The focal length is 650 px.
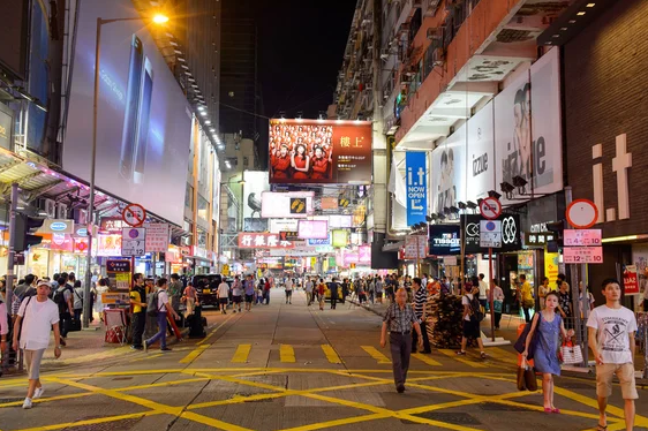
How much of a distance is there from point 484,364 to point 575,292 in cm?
264

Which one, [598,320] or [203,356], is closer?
[598,320]

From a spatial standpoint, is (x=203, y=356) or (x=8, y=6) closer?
(x=203, y=356)

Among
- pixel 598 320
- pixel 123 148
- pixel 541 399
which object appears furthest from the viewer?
pixel 123 148

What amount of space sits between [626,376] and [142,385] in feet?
25.0

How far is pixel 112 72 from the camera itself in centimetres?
2728

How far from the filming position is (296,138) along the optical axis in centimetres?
3815

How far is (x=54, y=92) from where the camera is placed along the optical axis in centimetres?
2300

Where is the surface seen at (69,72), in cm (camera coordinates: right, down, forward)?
(-890, -503, 2282)

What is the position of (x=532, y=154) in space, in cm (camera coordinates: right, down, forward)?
(704, -205, 2207)

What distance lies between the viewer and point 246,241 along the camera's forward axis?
6613cm

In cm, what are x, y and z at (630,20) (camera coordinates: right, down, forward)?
(755, -482, 1608)

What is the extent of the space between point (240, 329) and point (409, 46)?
22493 millimetres

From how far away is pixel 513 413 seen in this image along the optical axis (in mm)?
9089

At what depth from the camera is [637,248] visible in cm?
1827

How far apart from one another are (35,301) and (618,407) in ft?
29.3

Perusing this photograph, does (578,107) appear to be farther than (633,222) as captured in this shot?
Yes

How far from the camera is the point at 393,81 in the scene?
156 feet

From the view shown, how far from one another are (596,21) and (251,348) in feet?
41.9

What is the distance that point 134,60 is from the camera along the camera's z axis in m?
30.6

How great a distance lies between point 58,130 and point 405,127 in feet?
65.9

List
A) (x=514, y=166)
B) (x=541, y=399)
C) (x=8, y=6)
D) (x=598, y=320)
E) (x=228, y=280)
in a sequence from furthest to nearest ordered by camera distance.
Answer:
(x=228, y=280) > (x=514, y=166) > (x=8, y=6) > (x=541, y=399) > (x=598, y=320)

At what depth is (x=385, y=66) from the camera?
53.1 meters
